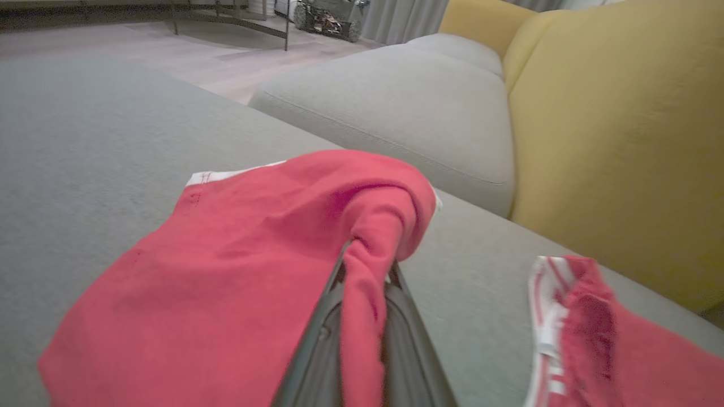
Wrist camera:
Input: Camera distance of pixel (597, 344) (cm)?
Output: 16.5
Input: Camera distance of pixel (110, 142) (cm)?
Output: 24.2
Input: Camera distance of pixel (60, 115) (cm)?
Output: 25.9
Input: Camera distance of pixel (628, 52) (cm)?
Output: 37.8
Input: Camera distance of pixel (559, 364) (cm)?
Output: 16.4
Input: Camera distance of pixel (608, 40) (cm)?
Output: 45.9
